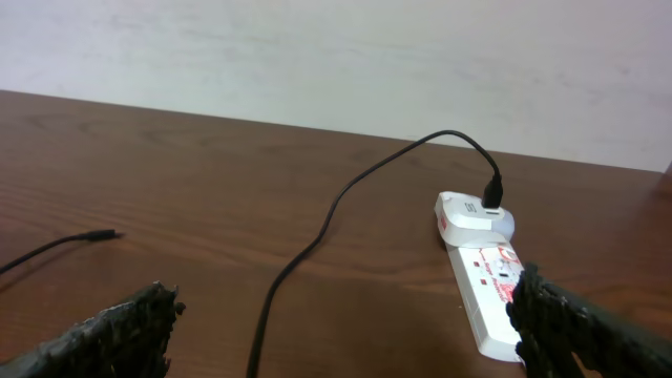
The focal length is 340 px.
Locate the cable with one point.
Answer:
[318,240]

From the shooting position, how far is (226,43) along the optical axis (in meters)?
0.555

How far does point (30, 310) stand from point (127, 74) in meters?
0.460

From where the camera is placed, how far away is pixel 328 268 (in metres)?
0.329

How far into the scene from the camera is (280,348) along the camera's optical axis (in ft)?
0.839

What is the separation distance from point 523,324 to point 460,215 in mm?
251

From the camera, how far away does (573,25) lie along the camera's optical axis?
0.504 m

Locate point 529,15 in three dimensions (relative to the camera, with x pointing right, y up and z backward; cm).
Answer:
(29.2, 25.6, -50.1)

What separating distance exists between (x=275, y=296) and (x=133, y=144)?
14.21 inches

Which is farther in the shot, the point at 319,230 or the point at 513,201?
the point at 513,201

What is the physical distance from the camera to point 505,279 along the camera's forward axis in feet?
0.980

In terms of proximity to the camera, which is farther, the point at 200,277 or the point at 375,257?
the point at 375,257

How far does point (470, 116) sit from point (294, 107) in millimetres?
307

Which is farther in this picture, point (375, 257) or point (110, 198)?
point (110, 198)

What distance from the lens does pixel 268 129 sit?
0.590m

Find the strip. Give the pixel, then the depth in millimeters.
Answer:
(485, 282), 297 millimeters

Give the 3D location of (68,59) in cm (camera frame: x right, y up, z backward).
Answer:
(-46.1, 22.3, -58.9)

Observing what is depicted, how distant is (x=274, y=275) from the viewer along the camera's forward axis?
1.036 ft

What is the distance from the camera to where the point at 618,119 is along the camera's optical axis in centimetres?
56.8
